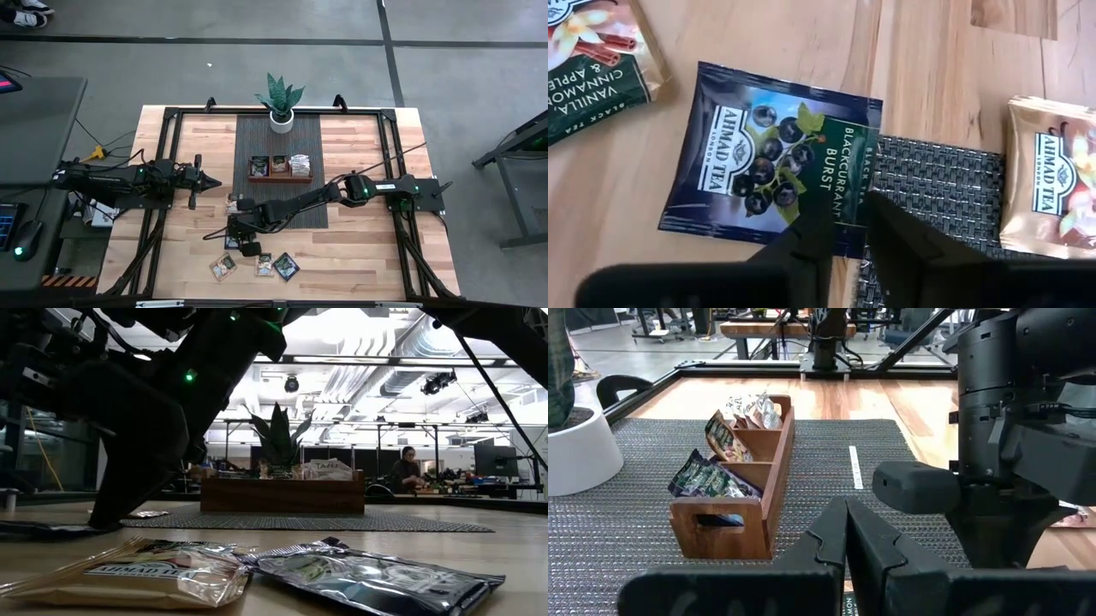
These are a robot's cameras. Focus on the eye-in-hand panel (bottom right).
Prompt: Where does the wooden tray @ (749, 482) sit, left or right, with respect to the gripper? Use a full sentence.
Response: The lateral correction needed for the wooden tray @ (749, 482) is to the left.

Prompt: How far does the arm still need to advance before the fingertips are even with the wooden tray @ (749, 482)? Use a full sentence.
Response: Along where the gripper points, the separation between its tips and the wooden tray @ (749, 482) is 187 millimeters.

